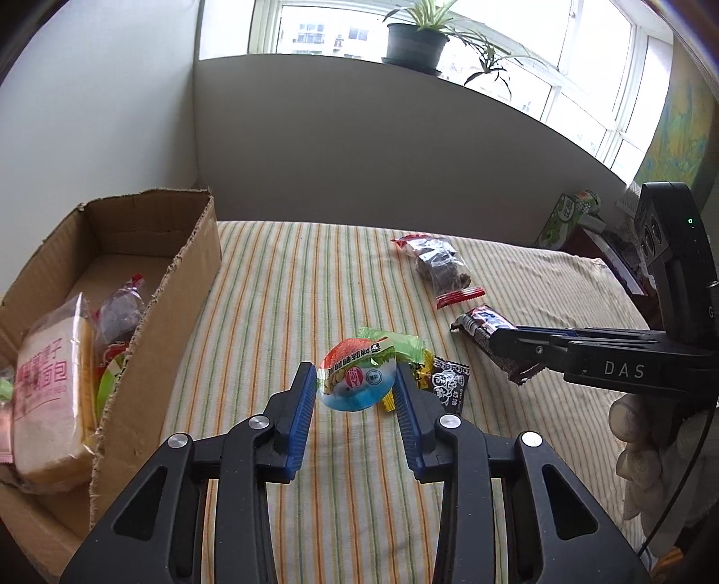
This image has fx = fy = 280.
Find the distance between point (x=186, y=113) and the camera. Answer in centimetres. Return JSON.
Answer:
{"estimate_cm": 42.5}
Give me the depth of point (x=510, y=181). Answer in centimetres. Return JSON.
Answer:
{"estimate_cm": 67.0}
Could you estimate how far point (x=291, y=137) is from the camera? Answer in centimetres. Return JSON.
Answer:
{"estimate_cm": 55.0}
